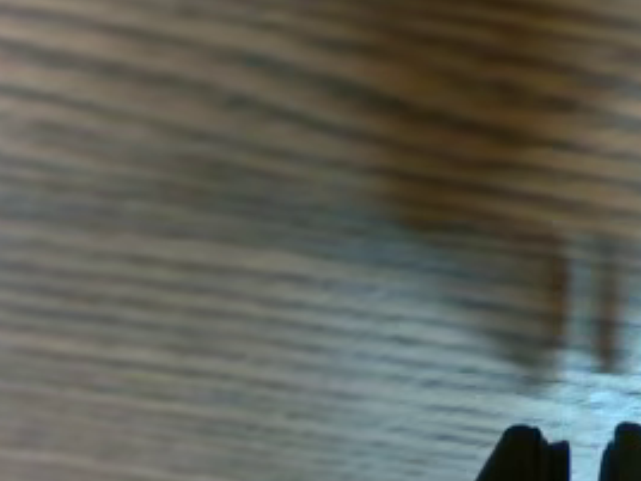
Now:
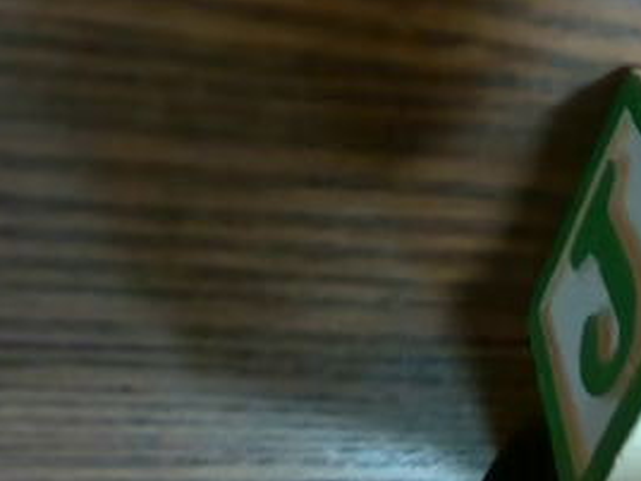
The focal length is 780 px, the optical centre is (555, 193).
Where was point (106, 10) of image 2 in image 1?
[616, 227]
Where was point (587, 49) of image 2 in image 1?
out of view
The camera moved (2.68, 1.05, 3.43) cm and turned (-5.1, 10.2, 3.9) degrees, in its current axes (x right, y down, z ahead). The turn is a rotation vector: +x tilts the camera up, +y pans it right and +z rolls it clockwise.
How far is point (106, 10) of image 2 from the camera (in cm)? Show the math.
In image 1: (616, 227)
Lens distortion: small
Without the rotation = (616, 227) rotated by (5.1, -10.2, -3.9) degrees = (477, 158)
Disparity in x = 477 − 106 = 371 px
Pixels from centre = 477 − 555 = -78 px
Depth = (focal length × move right − pixels from centre × move ahead) / disparity = (780 × 2.68 − (-78) × 3.43) / 371 = (2090.4 − (-267.54)) / 371 = 2357.94 / 371 = 6.4 cm
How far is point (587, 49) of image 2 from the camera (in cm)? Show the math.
In image 1: out of view, so can't triangulate
Estimated depth ≈ 7.1 cm
